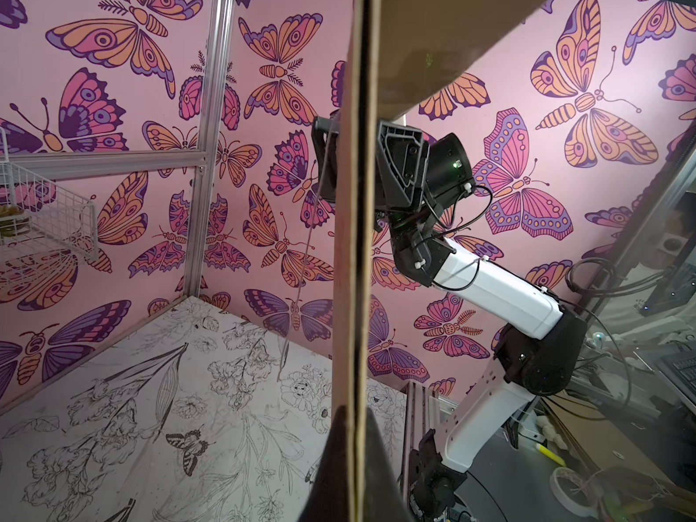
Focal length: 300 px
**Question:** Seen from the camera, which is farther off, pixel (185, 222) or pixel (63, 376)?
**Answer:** pixel (185, 222)

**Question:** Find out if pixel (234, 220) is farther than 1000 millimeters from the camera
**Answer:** No.

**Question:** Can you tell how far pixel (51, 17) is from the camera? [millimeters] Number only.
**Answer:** 430

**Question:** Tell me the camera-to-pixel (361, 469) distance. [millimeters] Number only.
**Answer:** 69

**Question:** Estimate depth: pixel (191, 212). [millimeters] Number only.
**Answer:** 853

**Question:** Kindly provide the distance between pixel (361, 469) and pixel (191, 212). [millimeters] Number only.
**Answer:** 918

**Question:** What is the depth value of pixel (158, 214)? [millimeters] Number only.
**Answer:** 749

